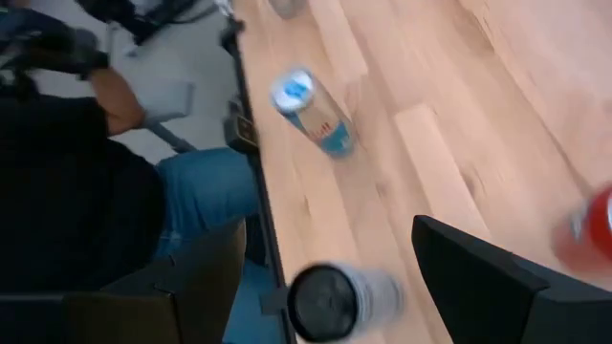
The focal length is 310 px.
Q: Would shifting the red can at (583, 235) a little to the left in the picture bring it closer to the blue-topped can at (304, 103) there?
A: Yes
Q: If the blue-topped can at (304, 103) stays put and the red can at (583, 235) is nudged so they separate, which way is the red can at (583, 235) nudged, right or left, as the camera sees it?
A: Right
